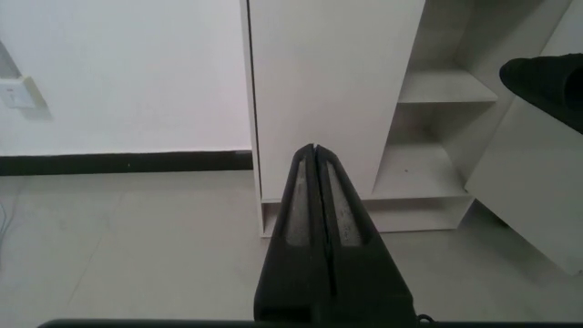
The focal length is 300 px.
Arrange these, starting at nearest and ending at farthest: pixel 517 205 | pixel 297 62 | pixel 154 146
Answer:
1. pixel 297 62
2. pixel 517 205
3. pixel 154 146

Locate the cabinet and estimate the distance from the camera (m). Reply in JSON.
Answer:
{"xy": [329, 91], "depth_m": 0.433}

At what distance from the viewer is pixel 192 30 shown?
22.98 inches

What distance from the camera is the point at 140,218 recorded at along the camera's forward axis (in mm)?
685

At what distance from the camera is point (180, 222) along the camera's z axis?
68.1 centimetres

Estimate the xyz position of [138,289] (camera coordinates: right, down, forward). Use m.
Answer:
(-0.294, 0.240, 0.571)

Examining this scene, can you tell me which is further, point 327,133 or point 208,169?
point 208,169

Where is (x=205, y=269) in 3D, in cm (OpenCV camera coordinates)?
(-17.3, 21.1, 60.5)

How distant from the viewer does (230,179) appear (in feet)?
2.529

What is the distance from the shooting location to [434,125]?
722 millimetres

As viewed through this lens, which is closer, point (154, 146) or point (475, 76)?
point (475, 76)

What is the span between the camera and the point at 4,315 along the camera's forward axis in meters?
0.536

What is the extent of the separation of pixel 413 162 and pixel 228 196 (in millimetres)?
447

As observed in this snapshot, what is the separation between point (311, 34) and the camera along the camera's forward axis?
14.91 inches

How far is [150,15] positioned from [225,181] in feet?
1.316

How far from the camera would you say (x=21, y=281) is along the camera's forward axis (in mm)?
579

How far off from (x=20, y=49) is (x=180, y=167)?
393 millimetres

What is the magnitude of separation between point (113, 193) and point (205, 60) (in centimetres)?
40.8
